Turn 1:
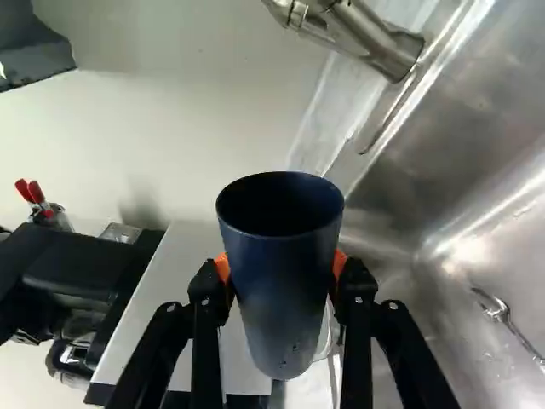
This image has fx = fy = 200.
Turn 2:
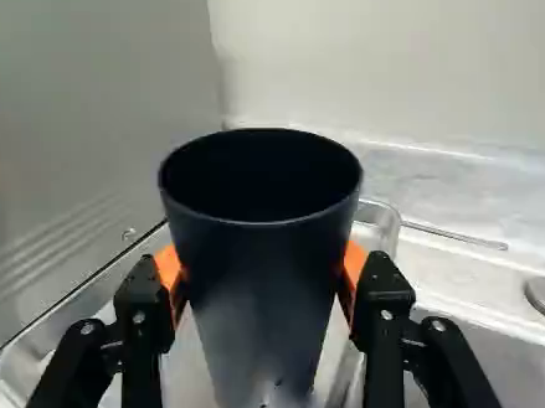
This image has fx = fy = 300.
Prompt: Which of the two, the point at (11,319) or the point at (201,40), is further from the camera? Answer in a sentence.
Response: Comparing the point at (11,319) with the point at (201,40), the object at greater depth is the point at (201,40).

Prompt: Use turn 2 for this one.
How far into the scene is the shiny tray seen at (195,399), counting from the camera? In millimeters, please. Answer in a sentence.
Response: The shiny tray seen at (195,399) appears at a camera distance of 213 millimetres.

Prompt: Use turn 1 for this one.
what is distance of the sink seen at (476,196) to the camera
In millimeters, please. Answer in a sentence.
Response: The distance between the lens and the sink seen at (476,196) is 302 millimetres.

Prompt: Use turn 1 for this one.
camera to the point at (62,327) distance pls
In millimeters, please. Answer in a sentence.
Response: From the lens, the point at (62,327) is about 465 millimetres away.

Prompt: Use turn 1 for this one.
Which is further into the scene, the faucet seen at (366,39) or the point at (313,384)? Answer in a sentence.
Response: Of the faucet seen at (366,39) and the point at (313,384), the more distant from the viewpoint is the point at (313,384).

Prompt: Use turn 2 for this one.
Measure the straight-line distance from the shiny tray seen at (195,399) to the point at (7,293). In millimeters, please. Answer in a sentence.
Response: As the crow flies, the shiny tray seen at (195,399) to the point at (7,293) is 154 millimetres.

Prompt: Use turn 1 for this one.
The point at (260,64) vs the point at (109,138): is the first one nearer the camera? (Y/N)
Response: Y

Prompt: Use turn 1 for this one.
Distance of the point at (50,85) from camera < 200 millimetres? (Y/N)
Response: N

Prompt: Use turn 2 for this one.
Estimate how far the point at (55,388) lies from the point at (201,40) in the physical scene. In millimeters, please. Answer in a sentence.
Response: The distance of the point at (201,40) from the point at (55,388) is about 326 millimetres.

